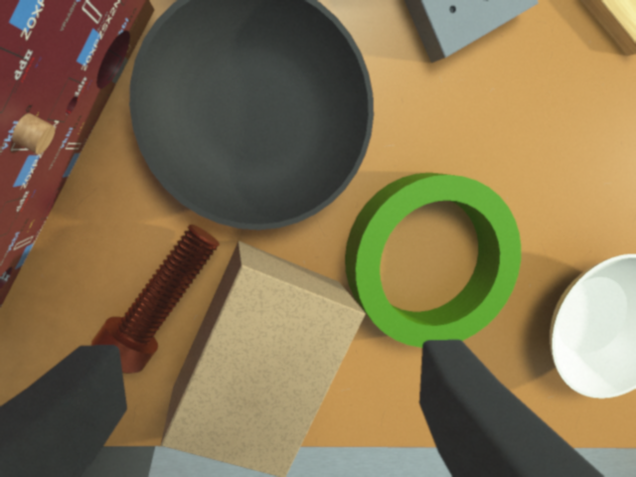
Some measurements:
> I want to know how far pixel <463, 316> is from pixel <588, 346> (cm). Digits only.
12
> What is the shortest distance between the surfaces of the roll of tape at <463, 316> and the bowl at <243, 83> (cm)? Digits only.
2
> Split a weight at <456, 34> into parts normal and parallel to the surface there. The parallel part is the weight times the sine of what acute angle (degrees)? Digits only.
0
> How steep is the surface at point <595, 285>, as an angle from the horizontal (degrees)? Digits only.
0
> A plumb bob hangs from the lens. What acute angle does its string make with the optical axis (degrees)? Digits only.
17
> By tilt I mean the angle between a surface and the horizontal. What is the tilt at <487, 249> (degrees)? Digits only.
90
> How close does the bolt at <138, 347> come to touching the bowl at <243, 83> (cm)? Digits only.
1
